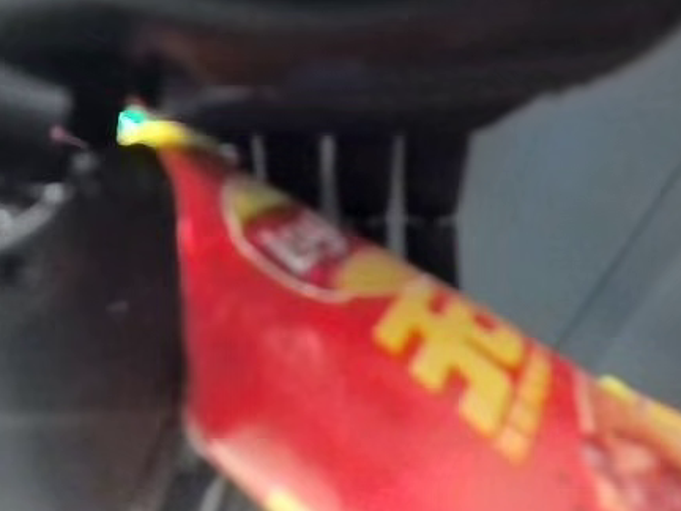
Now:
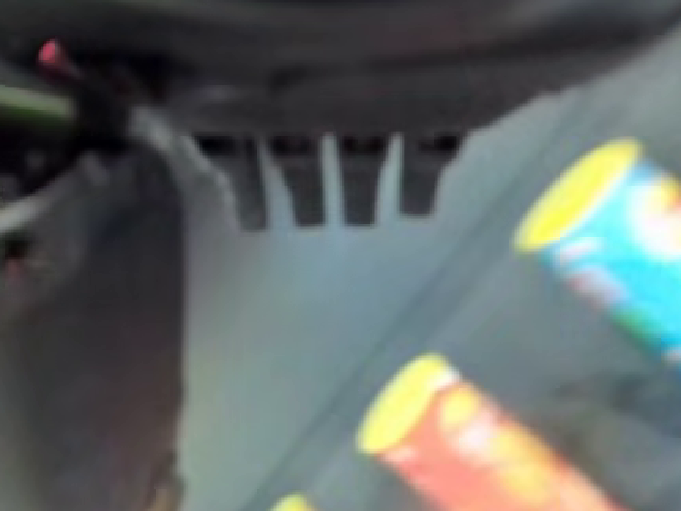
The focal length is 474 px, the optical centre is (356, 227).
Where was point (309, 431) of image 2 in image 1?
[576, 343]
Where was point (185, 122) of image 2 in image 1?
on the gripper
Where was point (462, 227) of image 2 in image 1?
out of view
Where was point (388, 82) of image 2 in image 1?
on the gripper
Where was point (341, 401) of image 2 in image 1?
[609, 307]
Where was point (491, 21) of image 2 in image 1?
on the gripper
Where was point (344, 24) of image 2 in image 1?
on the gripper
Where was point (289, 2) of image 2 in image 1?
on the gripper
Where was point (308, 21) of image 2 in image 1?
on the gripper
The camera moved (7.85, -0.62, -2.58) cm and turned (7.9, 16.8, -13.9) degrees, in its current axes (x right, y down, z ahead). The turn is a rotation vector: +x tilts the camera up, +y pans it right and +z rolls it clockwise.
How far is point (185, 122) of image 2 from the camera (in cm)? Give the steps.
In image 1: it moves with the camera, so can't triangulate
Depth: about 6.3 cm
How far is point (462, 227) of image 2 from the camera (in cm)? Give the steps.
In image 1: out of view, so can't triangulate
Depth: about 42.3 cm
